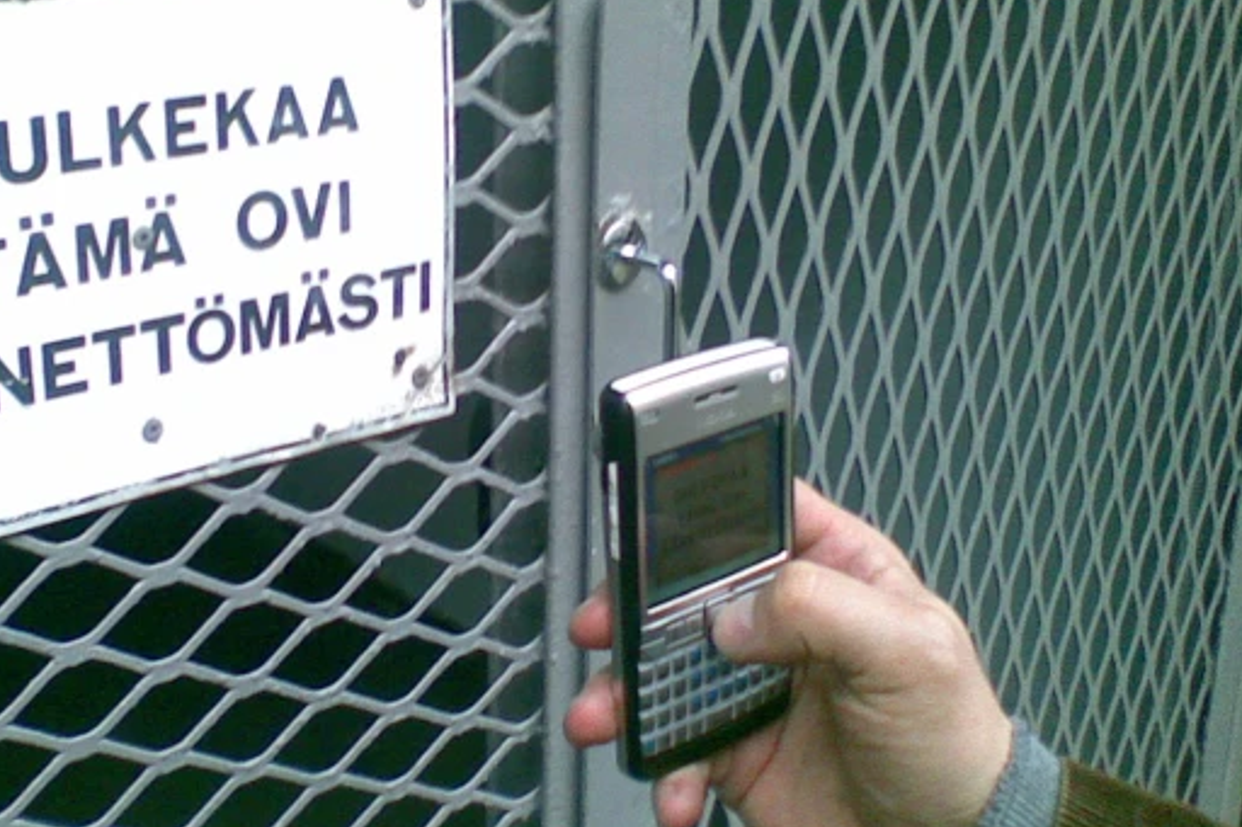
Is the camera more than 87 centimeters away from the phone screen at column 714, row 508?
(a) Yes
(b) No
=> (b) No
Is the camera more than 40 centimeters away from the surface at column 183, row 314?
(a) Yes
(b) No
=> (a) Yes
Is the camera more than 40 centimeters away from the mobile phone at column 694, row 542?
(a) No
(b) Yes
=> (b) Yes
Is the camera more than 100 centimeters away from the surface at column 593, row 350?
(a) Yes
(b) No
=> (b) No
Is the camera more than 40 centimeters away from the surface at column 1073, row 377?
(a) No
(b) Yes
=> (b) Yes
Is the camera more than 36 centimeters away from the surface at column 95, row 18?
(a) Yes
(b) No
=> (a) Yes
